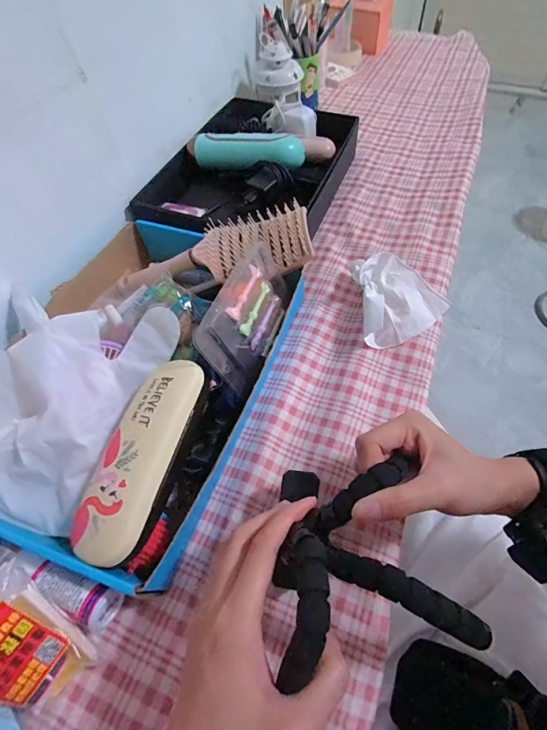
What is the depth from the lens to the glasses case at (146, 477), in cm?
27.6
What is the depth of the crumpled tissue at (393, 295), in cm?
40.3
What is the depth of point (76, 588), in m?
0.23
